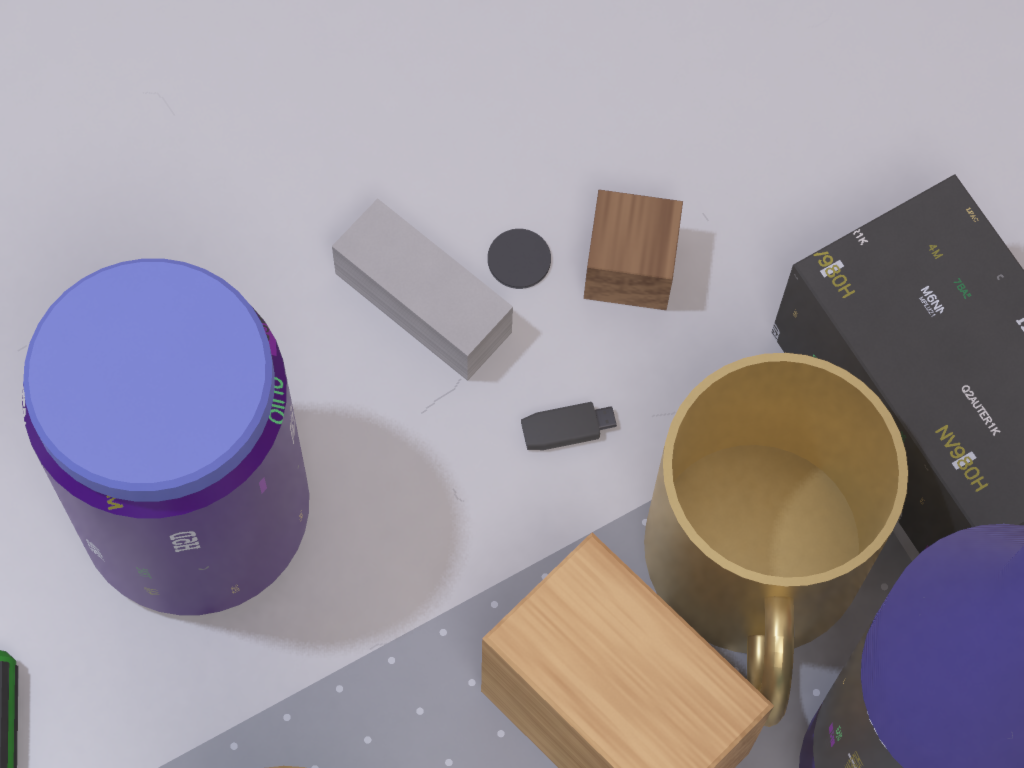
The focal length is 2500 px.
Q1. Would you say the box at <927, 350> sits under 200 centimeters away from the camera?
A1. yes

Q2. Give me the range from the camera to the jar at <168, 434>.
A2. 77.8 centimeters

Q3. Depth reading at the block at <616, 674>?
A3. 82.1 centimeters

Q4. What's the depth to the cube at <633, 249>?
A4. 92.7 centimeters

